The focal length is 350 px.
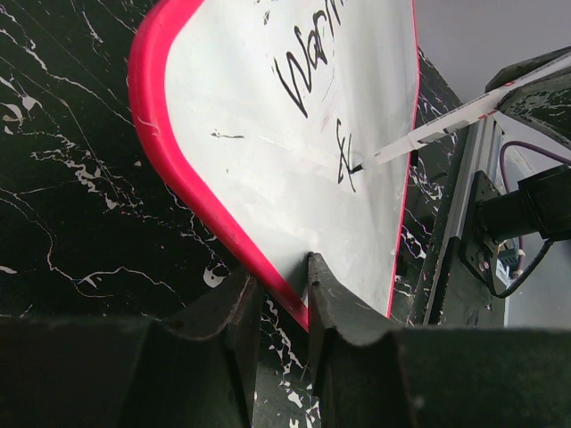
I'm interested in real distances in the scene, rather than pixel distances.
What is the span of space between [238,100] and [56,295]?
0.173 m

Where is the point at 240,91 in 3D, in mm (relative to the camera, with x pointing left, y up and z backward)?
(13, 36, -98)

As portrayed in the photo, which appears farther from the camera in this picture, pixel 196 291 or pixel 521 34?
pixel 521 34

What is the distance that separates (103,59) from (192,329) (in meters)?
0.264

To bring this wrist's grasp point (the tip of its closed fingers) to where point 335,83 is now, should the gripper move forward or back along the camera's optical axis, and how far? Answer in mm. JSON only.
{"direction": "forward", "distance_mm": 19}

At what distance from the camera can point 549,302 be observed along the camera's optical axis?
0.566 m

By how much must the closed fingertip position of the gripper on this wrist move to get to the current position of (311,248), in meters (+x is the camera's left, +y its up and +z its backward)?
(-0.013, 0.006, -0.001)

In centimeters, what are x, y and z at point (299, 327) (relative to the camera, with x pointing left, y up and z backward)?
(-1.0, -9.0, -28.2)

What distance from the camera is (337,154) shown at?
0.576ft

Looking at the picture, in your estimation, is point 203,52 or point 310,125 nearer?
point 203,52

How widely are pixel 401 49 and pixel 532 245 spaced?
0.469 meters

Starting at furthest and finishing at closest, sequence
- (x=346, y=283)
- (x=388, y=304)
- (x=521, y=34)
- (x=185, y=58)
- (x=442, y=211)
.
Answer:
1. (x=521, y=34)
2. (x=442, y=211)
3. (x=388, y=304)
4. (x=346, y=283)
5. (x=185, y=58)

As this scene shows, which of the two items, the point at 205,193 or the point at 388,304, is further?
the point at 388,304

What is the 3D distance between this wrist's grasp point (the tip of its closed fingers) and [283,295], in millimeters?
28

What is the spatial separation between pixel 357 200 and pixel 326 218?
51 mm

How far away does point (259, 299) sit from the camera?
0.397 feet

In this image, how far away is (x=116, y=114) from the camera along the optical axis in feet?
0.827

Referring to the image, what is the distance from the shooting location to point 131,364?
0.034 meters

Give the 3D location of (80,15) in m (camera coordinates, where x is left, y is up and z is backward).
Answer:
(0.156, 0.153, -0.261)

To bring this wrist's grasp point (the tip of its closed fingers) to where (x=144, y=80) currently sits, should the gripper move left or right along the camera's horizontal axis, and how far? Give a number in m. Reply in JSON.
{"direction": "left", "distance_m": 0.026}

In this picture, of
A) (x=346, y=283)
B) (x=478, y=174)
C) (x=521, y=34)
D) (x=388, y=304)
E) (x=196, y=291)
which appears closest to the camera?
(x=346, y=283)

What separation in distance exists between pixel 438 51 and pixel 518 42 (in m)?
0.129

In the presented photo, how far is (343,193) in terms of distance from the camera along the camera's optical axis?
0.609 feet

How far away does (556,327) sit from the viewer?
54.3 cm

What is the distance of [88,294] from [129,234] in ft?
0.148

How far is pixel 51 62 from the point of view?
237 mm

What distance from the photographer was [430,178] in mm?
481
